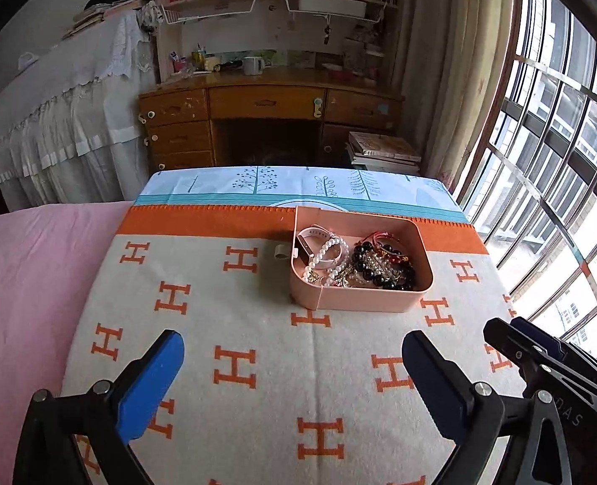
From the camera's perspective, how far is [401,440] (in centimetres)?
19.2

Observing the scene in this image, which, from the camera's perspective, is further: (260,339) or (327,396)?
(260,339)

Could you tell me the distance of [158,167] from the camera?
3.830 feet

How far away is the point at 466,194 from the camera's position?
91.2cm

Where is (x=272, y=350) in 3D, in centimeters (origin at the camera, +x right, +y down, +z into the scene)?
(-2.8, 11.6, 26.2)

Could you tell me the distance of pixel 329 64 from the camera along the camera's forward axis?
122.1 centimetres

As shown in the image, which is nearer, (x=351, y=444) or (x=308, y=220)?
(x=351, y=444)

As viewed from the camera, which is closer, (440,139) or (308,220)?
(308,220)

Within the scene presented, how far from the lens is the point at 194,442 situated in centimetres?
18.2

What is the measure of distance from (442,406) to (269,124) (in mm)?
1434

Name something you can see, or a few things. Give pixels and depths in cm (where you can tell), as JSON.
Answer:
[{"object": "red cord bracelet", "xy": [380, 239]}, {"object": "small white clip", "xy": [279, 252], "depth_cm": 32.1}, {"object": "pink box", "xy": [359, 300], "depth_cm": 28.3}, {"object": "wooden desk", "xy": [266, 113], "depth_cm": 101.4}, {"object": "blanket", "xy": [249, 374], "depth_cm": 24.0}, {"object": "white pearl bracelet", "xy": [328, 252]}]

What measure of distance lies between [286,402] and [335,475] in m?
0.095

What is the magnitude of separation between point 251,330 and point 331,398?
0.116 meters

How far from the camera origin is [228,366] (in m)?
0.244

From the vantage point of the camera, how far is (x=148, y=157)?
1.187 meters

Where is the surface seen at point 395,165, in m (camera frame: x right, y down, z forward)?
(0.357, -0.285, 0.876)

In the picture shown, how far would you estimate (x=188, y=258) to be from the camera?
1.124 ft

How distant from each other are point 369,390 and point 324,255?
182mm
